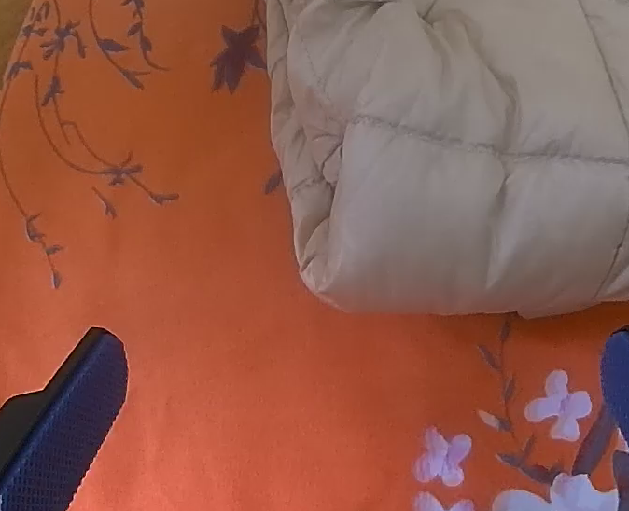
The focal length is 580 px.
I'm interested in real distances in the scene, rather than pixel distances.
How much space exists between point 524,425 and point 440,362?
3.5 centimetres

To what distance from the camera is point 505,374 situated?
17.7cm

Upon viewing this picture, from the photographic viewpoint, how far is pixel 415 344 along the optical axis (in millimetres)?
184

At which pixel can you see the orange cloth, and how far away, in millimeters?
(218, 407), 184 millimeters

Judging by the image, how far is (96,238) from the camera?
0.681 feet

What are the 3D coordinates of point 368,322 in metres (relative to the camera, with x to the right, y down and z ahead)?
(0.017, 0.022, 0.189)

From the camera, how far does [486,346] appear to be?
18.1 centimetres

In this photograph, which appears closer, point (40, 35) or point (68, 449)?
point (68, 449)

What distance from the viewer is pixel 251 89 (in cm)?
22.4

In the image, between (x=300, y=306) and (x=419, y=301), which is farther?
(x=300, y=306)

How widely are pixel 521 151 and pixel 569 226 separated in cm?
2.0

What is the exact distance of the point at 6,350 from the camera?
0.194m

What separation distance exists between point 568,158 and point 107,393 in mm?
106

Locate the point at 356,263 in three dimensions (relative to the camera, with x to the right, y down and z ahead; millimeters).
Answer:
(9, 2, 125)

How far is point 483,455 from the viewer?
0.170 metres

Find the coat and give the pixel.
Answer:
(573, 34)

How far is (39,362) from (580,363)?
7.45 inches

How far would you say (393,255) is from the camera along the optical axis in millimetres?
123

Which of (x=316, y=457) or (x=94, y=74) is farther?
(x=94, y=74)
